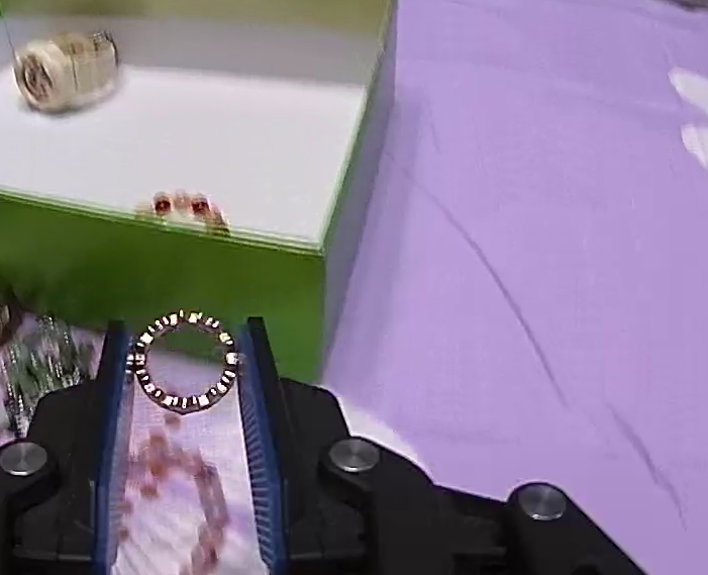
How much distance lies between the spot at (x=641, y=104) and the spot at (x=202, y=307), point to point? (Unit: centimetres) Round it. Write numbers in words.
thirty-two centimetres

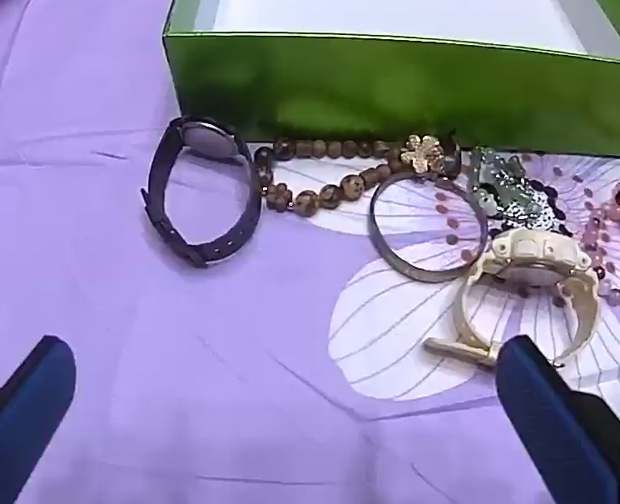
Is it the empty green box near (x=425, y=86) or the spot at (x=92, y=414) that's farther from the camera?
the empty green box near (x=425, y=86)

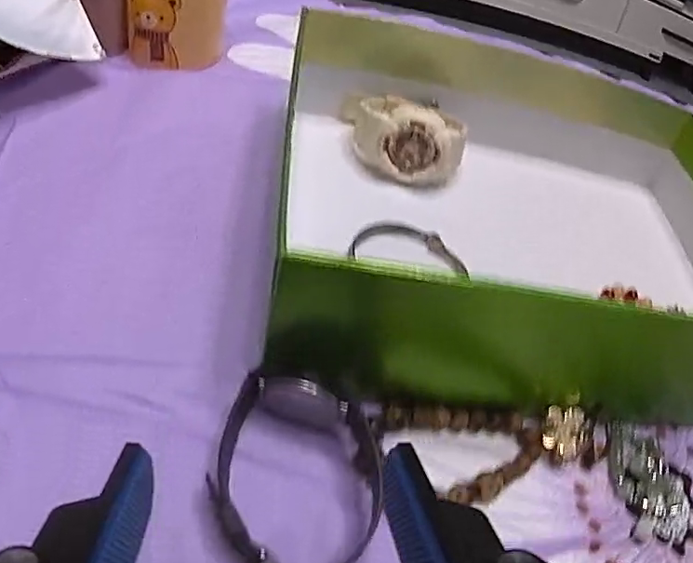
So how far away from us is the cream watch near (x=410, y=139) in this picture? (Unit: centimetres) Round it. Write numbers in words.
thirty centimetres

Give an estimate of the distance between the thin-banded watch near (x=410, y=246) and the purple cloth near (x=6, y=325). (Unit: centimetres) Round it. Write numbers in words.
nineteen centimetres

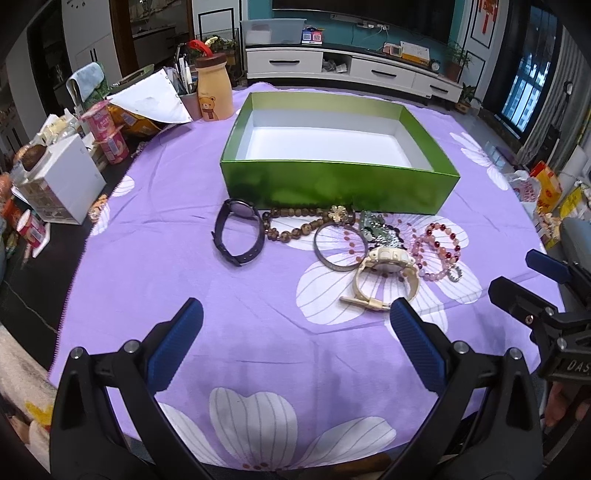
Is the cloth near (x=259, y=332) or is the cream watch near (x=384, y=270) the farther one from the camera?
the cream watch

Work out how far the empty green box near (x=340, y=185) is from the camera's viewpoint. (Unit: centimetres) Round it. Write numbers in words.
twenty-four centimetres

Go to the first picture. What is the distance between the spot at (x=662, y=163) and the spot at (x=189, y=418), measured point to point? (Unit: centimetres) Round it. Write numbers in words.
twenty-nine centimetres

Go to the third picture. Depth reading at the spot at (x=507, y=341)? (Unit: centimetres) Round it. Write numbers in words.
nineteen centimetres

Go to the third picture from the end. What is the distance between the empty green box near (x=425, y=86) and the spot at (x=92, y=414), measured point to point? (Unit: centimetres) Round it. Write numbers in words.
twenty-one centimetres

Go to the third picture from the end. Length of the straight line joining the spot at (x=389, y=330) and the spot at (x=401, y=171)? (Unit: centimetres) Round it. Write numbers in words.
eight centimetres

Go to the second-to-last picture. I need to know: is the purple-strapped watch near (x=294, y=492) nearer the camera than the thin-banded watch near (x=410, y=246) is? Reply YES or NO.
YES

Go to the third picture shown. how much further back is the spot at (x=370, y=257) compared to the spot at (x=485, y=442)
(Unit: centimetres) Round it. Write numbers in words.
five centimetres

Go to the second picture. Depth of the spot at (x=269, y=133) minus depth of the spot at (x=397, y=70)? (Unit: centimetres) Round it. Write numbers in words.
four centimetres

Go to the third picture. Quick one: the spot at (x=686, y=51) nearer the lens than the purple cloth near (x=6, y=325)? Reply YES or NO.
NO

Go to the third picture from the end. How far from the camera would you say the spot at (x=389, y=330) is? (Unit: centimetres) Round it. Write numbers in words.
twenty-two centimetres

